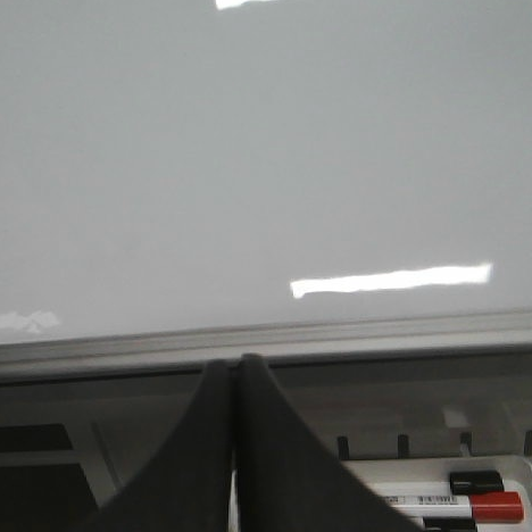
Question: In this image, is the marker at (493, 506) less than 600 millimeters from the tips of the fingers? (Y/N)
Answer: Y

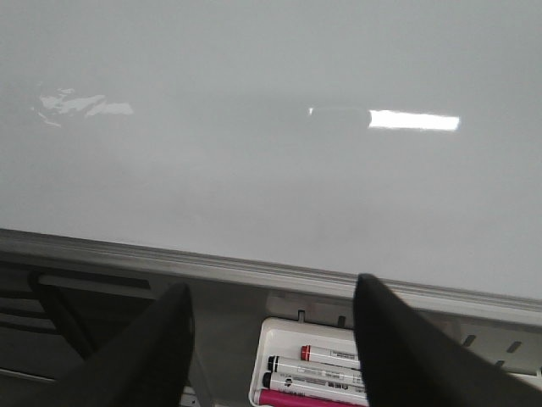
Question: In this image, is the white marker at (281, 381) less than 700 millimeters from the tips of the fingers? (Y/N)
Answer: Y

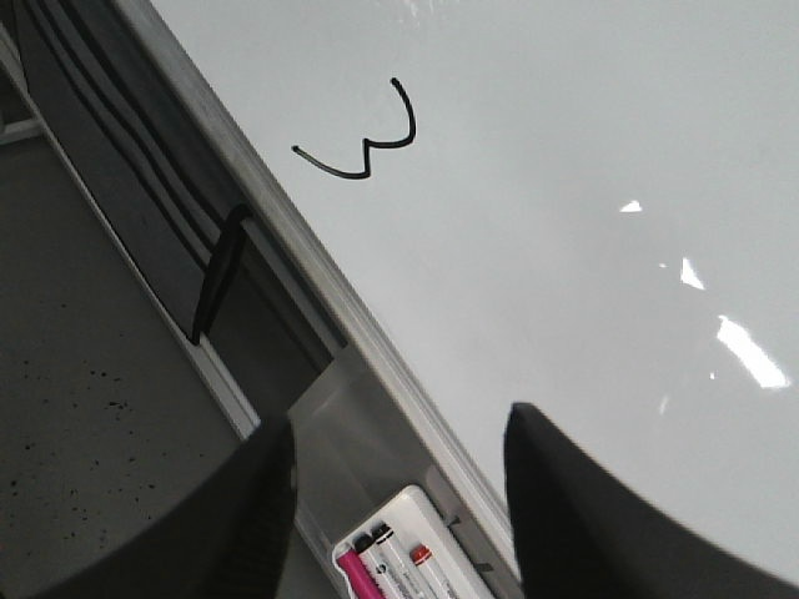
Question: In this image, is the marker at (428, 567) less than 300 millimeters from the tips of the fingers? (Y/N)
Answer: N

